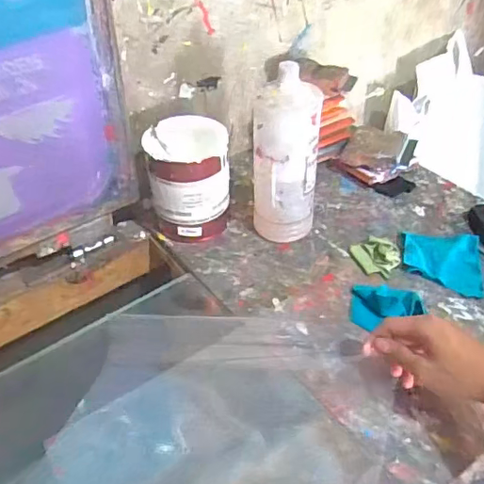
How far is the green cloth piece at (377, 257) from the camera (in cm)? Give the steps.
Edges: (349, 254), (400, 254)
Physical span ≈ 6.8 cm
Span in the image = 400 - 349 = 51 px
Focal length ≈ 540 px
Depth = focal length × physical span / span in the image = 540 × 6.8 / 51 = 72.0 cm
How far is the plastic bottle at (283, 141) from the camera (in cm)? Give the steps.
Edges: (292, 61), (276, 242)
Physical span ≈ 23.4 cm
Span in the image = √((292 - 276)² + (242 - 61)²) = 182 px
Depth = focal length × physical span / span in the image = 540 × 23.4 / 182 = 69.4 cm
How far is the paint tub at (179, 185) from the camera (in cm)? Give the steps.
Edges: (185, 114), (185, 241)
Physical span ≈ 17.5 cm
Span in the image = 241 - 114 = 127 px
Depth = focal length × physical span / span in the image = 540 × 17.5 / 127 = 74.4 cm
